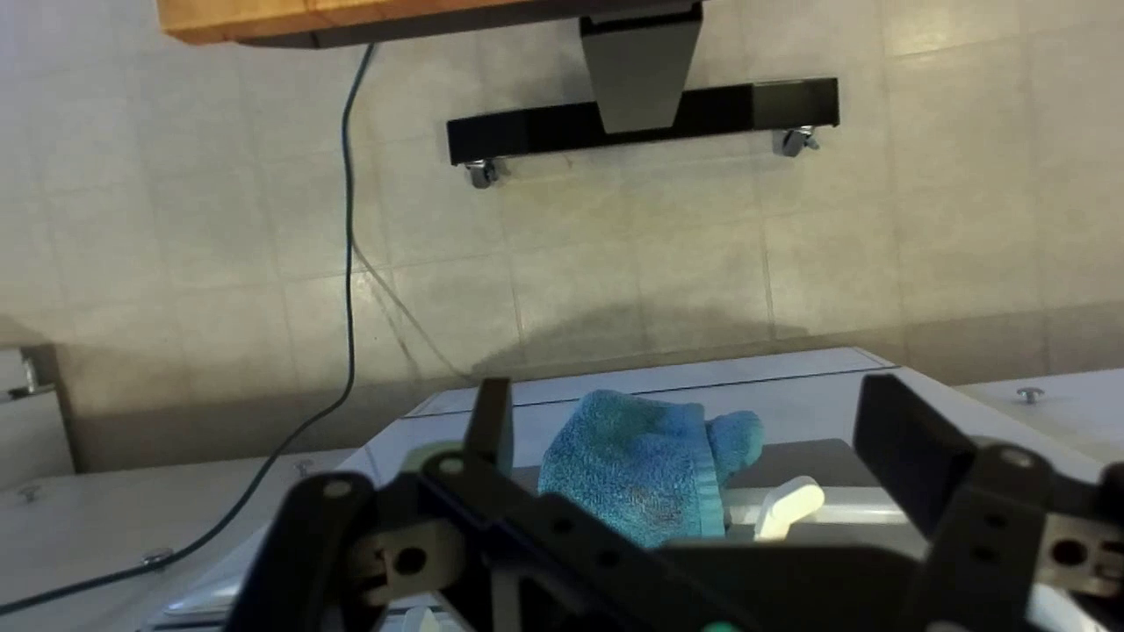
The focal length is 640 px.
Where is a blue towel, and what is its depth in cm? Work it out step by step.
Pixel: (628, 474)
Endpoints: (543, 455), (725, 483)
Apparent size = √((725 - 543)² + (483 - 455)²) = 184 px
Actual size ≈ 12.2 cm
Depth = focal length · actual size / apparent size = 640 · 12.2 / 184 = 42.4 cm
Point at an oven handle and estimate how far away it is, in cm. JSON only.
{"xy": [845, 506], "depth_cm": 40.4}
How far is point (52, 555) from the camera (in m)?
0.843
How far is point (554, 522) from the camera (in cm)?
9.2
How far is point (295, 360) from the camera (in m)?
1.263
